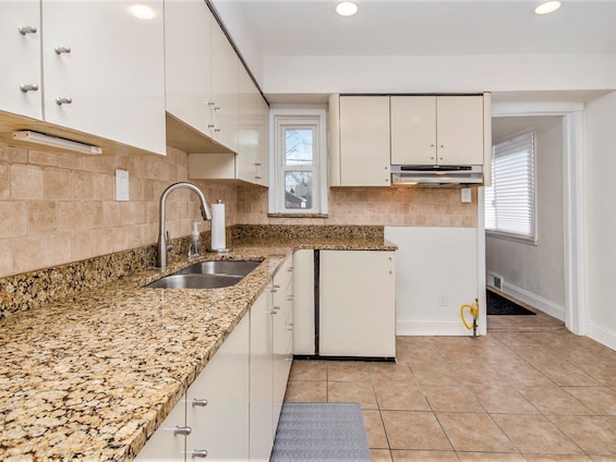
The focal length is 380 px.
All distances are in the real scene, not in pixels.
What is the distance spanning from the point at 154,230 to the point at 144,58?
0.94 m

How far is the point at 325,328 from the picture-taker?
286 centimetres

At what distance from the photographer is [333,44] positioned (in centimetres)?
286

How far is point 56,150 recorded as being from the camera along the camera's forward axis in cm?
102

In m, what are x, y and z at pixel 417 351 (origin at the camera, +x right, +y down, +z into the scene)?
(0.87, 0.97, 3.06)

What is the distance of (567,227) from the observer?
352 centimetres

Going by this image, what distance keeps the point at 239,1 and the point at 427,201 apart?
7.34ft

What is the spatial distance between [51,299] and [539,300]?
4637 mm

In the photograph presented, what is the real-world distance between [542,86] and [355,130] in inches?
60.0

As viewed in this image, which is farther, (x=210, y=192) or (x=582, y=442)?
(x=210, y=192)

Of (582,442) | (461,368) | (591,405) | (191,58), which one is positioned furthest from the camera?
(461,368)

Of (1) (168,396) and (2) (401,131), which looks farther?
(2) (401,131)

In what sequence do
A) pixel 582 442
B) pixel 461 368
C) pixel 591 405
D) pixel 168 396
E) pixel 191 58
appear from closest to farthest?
pixel 168 396 < pixel 191 58 < pixel 582 442 < pixel 591 405 < pixel 461 368

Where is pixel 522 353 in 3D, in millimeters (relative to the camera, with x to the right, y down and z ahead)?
(1676, 960, 3020)

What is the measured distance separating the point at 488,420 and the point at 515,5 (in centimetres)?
243

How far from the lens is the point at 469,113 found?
3.07 metres

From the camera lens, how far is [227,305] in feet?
3.62

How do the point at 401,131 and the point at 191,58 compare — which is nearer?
the point at 191,58

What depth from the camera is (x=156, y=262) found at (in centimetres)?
174

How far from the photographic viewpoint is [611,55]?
308cm

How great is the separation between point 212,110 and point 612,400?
280 centimetres

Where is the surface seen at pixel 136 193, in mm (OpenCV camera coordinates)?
(-779, -171, 1680)

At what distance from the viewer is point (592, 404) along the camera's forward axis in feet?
7.41
